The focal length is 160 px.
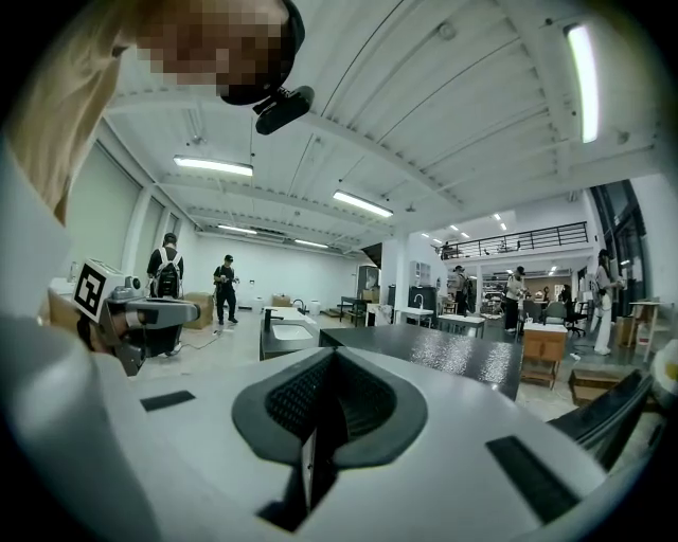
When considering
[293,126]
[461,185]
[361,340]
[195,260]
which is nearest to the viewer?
[361,340]

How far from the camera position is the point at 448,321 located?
7.838ft

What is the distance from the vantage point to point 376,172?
2.249 m

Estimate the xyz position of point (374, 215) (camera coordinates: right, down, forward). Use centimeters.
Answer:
(94.5, -130.2, 378.5)

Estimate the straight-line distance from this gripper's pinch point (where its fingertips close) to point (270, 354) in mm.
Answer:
973

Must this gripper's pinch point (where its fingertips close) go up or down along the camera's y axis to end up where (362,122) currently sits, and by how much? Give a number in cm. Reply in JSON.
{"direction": "up", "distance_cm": 169.1}

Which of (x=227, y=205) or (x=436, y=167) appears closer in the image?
(x=436, y=167)

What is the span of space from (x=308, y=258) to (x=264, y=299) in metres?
2.143

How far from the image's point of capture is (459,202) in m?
2.554

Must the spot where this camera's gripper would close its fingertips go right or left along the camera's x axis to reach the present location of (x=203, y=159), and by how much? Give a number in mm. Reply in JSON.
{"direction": "left", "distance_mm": 1789}

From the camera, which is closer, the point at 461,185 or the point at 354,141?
the point at 354,141

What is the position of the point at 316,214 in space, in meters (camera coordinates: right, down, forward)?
(-0.523, -1.388, 3.993)

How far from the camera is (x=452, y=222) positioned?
298.0 cm

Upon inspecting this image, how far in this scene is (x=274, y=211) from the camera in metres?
3.944

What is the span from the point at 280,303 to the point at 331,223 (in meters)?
3.209

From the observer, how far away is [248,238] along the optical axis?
5139mm

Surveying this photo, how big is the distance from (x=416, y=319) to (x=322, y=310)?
11.145 feet

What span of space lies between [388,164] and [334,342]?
2198 millimetres

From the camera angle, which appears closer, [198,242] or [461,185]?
[461,185]

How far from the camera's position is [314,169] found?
2320mm

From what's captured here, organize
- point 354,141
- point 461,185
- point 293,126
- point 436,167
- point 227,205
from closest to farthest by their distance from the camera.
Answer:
point 293,126, point 354,141, point 436,167, point 461,185, point 227,205

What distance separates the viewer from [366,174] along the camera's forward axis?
2.328 m

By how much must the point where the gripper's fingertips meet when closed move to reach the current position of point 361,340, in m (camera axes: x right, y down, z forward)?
(0.065, 0.113, 0.236)

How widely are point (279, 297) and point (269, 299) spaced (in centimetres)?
37.8

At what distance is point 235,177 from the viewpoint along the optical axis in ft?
8.168

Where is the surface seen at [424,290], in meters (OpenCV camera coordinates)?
(2.137, 0.556, 3.564)

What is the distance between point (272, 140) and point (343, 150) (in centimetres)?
97.4
